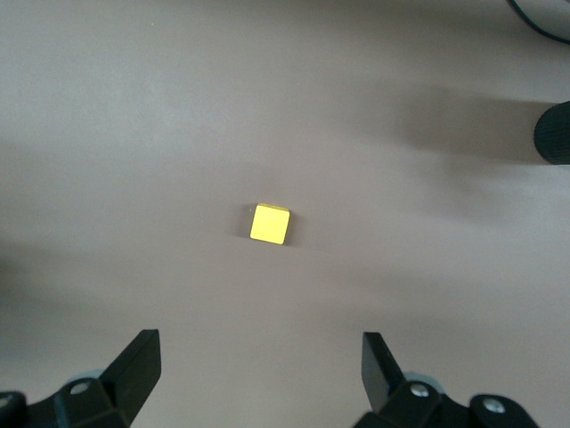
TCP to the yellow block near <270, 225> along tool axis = 0.352m
